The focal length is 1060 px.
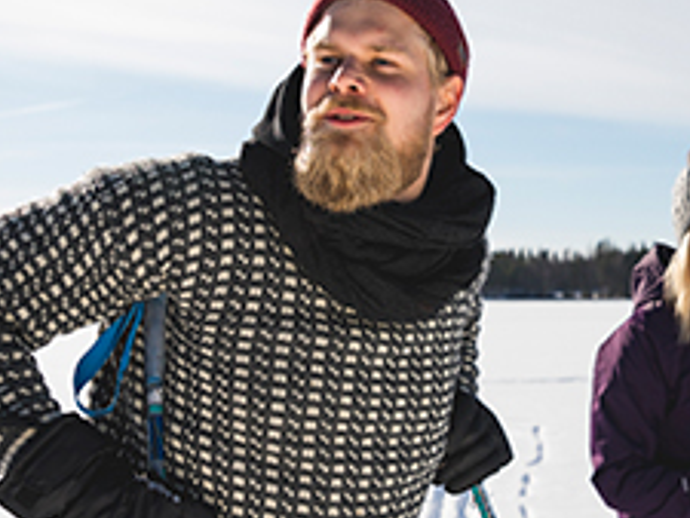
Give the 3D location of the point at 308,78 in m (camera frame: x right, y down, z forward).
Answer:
(-0.05, -0.28, 1.81)

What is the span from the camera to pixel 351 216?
65.0 inches

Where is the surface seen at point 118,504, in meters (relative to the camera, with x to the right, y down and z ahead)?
(-0.32, 0.36, 1.59)

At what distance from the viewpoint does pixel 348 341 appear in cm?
171

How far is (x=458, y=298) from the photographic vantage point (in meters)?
1.94

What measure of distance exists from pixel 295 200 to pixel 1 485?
58cm

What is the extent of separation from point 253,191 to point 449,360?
0.47 metres

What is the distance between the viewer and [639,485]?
2.68 metres

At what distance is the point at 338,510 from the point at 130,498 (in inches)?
12.6

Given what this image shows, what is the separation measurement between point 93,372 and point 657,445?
1629 mm

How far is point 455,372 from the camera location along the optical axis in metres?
2.00

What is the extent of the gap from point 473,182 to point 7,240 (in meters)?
0.72

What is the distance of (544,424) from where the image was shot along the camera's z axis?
12663 millimetres

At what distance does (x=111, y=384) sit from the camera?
1.82 metres

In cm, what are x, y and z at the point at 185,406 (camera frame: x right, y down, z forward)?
(-24, 23, 171)

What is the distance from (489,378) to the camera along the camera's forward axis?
17.6 meters

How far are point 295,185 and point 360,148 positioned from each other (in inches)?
4.5

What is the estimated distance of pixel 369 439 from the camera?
5.66 ft
